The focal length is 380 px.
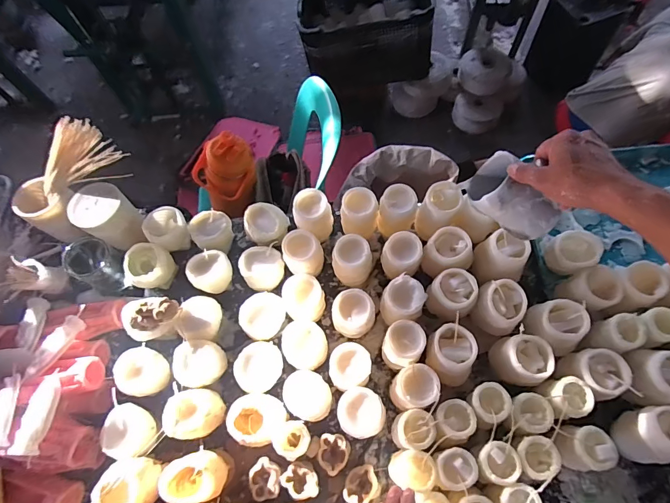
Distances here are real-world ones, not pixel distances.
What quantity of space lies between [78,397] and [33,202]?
358mm

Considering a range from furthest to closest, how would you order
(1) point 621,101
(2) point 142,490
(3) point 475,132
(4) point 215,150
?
(3) point 475,132, (1) point 621,101, (4) point 215,150, (2) point 142,490

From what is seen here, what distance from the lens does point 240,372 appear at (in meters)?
0.582

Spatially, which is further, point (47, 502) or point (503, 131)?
point (503, 131)

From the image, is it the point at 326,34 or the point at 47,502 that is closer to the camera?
the point at 47,502

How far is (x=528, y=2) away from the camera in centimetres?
150.6

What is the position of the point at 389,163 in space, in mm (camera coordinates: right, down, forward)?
(147, -234, 1027)

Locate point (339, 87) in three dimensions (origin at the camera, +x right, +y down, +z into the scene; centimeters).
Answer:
(2.0, -66.5, 157.8)

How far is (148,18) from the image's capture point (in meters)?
1.639

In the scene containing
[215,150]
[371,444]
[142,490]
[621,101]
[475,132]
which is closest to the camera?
[142,490]

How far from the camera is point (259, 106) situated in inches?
71.26

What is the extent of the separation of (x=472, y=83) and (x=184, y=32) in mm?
1107

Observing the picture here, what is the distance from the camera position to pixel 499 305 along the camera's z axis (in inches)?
22.06

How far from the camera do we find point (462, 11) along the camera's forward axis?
187.7cm

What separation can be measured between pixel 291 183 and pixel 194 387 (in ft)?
2.042

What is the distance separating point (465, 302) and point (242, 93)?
162.4 cm

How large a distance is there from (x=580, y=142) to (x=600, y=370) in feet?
1.057

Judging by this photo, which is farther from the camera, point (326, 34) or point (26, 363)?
point (326, 34)

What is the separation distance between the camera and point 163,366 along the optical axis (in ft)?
1.967

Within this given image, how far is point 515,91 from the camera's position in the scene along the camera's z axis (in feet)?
5.166

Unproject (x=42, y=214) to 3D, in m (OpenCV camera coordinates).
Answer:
(-0.490, -0.062, 0.674)

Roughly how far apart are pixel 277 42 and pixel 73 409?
1.832m

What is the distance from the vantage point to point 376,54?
58.02 inches
